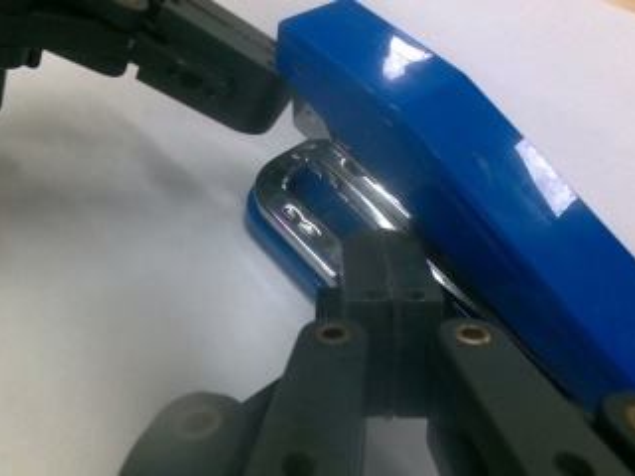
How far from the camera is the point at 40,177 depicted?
15.7 cm

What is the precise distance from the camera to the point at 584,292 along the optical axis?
77mm

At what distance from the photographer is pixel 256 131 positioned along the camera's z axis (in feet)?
0.420

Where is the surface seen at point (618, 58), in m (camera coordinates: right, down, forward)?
(0.142, -0.085, 0.196)

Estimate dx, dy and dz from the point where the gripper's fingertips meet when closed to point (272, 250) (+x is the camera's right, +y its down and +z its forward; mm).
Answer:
(-27, -2, 18)

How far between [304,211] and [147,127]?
0.087 meters

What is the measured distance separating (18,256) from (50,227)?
13 mm

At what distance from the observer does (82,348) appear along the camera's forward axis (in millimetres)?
118

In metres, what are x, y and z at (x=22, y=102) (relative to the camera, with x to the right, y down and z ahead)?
(-0.123, -0.057, 0.184)

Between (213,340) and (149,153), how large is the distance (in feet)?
0.268

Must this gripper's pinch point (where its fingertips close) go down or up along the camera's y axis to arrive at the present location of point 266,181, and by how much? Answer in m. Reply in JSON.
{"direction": "up", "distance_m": 0.023}

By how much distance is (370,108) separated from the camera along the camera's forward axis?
89 millimetres

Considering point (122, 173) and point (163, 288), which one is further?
point (122, 173)

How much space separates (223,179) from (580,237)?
113mm

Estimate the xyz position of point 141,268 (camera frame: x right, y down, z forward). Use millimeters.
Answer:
(-53, 9, 132)

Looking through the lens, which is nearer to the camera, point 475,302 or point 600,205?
point 475,302

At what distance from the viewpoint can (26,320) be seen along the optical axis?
12.3 centimetres

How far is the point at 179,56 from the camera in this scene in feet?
0.358

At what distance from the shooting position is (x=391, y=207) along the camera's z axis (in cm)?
10.0

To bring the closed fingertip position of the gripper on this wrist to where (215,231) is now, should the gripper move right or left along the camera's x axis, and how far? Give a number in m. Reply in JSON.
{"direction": "left", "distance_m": 0.047}

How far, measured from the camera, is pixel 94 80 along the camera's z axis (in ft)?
0.630

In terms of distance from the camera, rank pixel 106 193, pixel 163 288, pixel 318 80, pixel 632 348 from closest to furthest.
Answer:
pixel 632 348, pixel 318 80, pixel 163 288, pixel 106 193

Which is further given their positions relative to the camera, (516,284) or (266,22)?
(266,22)

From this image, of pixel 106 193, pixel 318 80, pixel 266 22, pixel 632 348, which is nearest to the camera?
pixel 632 348

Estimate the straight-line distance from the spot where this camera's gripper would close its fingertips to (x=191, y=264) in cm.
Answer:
5.6

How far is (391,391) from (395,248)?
2.8 cm
